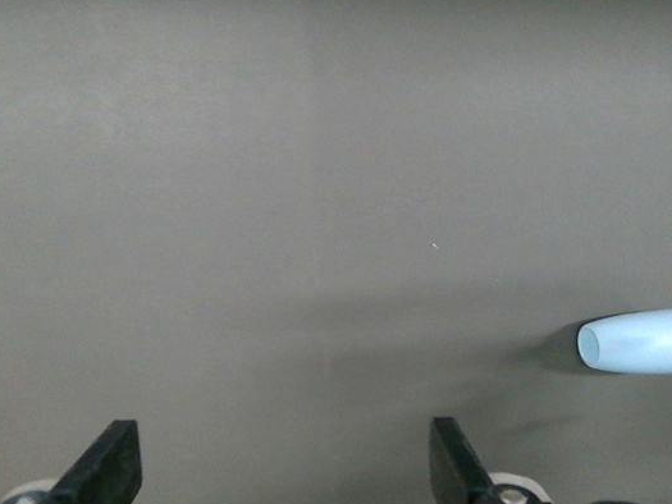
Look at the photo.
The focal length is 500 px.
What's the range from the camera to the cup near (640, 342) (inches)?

22.8 in

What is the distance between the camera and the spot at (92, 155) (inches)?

19.9 in

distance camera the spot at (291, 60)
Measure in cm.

52.9 cm

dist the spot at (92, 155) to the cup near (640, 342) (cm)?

64.1 cm

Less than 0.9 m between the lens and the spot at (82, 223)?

yep

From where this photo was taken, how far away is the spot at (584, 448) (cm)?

65.9 cm

